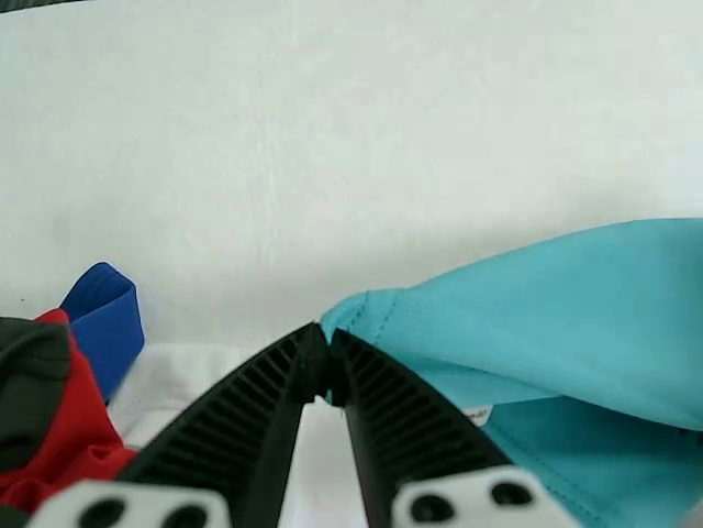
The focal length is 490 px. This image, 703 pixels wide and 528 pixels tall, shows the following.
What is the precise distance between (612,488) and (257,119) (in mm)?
227

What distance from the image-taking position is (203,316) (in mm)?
228

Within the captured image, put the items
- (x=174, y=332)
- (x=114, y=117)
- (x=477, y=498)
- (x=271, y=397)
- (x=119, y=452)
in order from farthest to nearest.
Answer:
(x=114, y=117) → (x=174, y=332) → (x=119, y=452) → (x=271, y=397) → (x=477, y=498)

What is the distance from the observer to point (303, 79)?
0.889 feet

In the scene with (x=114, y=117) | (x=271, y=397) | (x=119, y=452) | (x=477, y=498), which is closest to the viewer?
(x=477, y=498)

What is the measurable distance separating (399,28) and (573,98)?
10.1 centimetres

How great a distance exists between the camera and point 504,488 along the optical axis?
7.6 cm

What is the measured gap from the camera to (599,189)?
226 millimetres

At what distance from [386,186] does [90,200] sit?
154mm

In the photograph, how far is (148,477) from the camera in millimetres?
80

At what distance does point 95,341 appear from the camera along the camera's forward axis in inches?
7.24

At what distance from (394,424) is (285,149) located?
0.191 meters

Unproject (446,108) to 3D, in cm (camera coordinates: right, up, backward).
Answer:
(4.8, 7.9, -25.2)

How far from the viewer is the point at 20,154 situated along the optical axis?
0.278m

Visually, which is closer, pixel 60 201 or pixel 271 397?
pixel 271 397

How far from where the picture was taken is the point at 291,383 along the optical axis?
0.107 meters

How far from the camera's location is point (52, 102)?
28.9cm

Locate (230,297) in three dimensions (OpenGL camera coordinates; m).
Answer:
(-0.056, -0.015, -0.230)

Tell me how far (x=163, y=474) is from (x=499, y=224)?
18.3 cm

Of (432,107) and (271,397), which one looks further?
(432,107)

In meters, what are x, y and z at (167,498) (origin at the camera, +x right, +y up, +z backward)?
(-0.026, -0.033, -0.071)

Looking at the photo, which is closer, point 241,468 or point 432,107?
point 241,468

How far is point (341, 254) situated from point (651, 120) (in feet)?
0.524
